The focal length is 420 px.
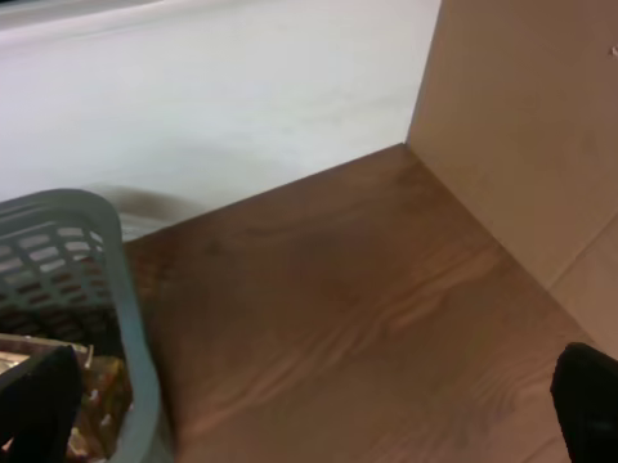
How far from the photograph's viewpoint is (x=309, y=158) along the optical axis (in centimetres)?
81.0

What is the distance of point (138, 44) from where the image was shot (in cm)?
52.5

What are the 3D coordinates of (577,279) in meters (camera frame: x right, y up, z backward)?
(0.408, -0.073, -0.615)

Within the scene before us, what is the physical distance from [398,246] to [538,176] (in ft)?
0.819

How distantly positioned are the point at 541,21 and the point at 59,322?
0.747 metres

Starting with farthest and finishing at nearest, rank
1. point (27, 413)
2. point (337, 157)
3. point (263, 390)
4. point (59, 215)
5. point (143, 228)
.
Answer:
point (337, 157), point (143, 228), point (263, 390), point (59, 215), point (27, 413)

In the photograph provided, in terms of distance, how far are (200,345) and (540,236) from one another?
0.558 metres

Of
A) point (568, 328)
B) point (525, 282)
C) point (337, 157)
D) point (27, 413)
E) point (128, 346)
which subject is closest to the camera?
point (27, 413)

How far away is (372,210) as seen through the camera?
31.05 inches

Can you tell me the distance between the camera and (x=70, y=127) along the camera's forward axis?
1.854 feet

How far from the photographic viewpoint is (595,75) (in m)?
0.487

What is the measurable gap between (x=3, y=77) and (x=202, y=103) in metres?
0.237

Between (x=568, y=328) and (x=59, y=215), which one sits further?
(x=568, y=328)

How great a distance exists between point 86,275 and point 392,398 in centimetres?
43.1

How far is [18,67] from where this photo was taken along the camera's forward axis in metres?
0.490

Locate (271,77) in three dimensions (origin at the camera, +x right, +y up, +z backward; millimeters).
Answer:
(-57, 236, -642)

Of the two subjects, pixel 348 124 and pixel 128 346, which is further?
pixel 348 124

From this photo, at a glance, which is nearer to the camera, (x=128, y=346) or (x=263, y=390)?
(x=128, y=346)

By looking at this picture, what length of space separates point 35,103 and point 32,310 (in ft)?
0.840

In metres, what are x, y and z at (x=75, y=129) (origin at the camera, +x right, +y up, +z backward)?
(-0.313, 0.138, -0.569)

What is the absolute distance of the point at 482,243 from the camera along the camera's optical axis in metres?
0.742

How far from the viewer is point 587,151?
530 mm

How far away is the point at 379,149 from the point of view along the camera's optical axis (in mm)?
884
